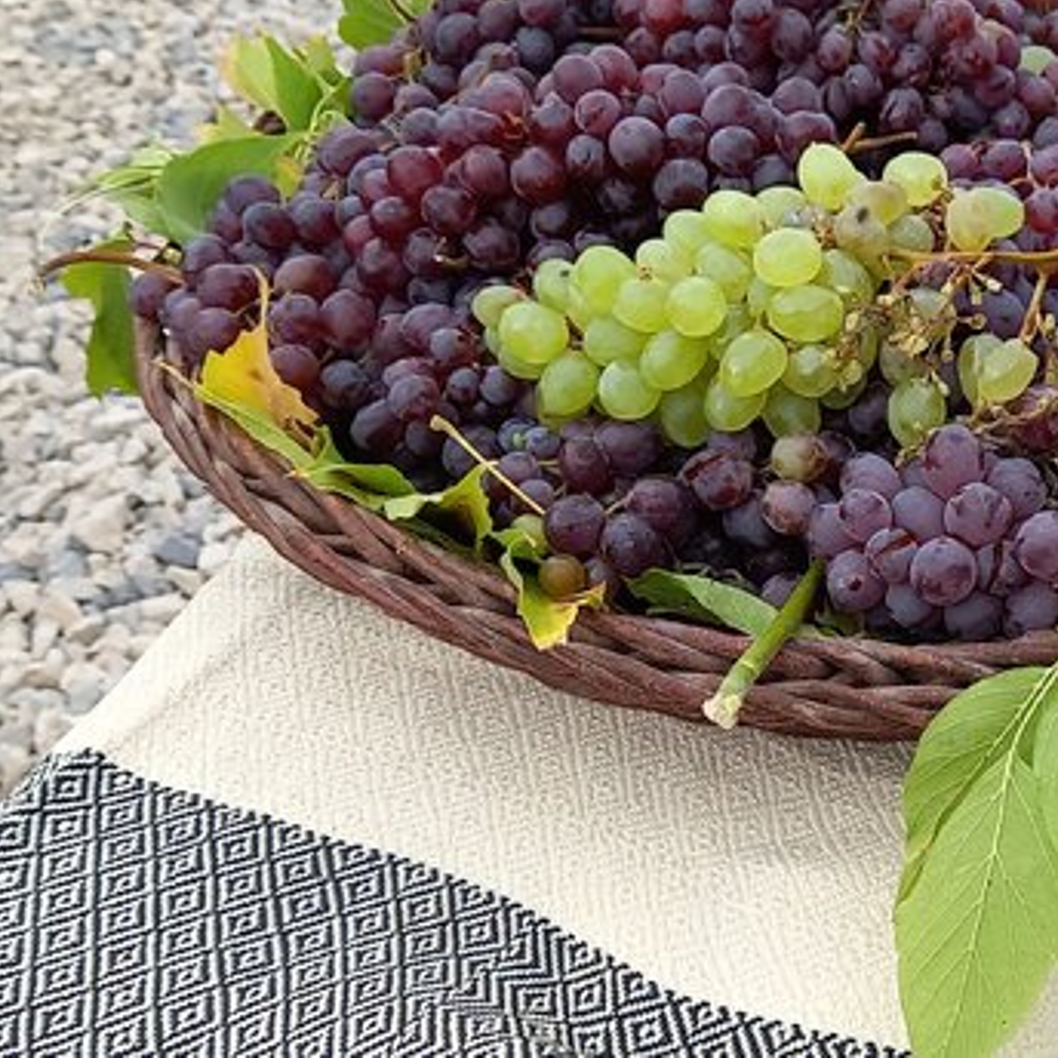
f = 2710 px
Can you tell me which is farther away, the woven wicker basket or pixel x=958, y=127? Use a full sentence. Between the woven wicker basket and pixel x=958, y=127, the object deeper in the scene is pixel x=958, y=127.
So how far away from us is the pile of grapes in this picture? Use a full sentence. Measured from the camera, the pile of grapes is 83.4 cm away.
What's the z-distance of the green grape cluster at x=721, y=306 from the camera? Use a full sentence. From the lens, the green grape cluster at x=721, y=306 is about 82.7 cm away.
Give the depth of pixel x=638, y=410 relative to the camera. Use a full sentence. The z-distance from the camera to pixel x=638, y=410 is 82.8 cm.
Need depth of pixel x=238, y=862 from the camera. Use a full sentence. In camera coordinates, pixel x=238, y=862 has a depth of 82.8 cm.
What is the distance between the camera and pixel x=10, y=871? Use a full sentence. From where the picture was taken, pixel x=10, y=871 is about 82.5 cm away.
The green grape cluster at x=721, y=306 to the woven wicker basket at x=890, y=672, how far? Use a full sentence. The green grape cluster at x=721, y=306 and the woven wicker basket at x=890, y=672 sit about 12.7 cm from each other.
